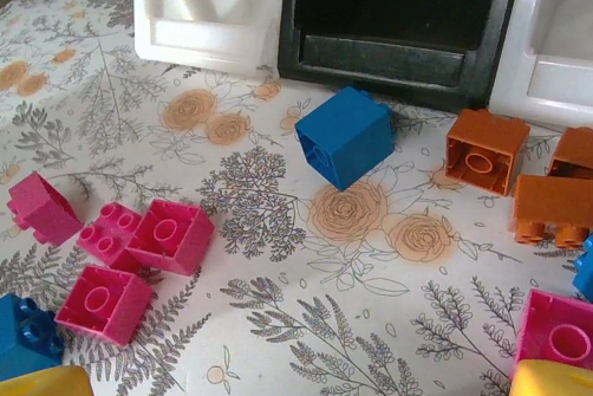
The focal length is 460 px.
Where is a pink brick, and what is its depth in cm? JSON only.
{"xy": [39, 208], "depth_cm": 25.7}
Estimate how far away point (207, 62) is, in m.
0.30
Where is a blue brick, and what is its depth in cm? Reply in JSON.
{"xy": [346, 134], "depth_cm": 23.0}
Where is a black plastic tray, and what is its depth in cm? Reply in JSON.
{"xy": [396, 11], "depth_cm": 32.1}
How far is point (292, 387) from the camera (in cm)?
19.8
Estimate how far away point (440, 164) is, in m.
0.24
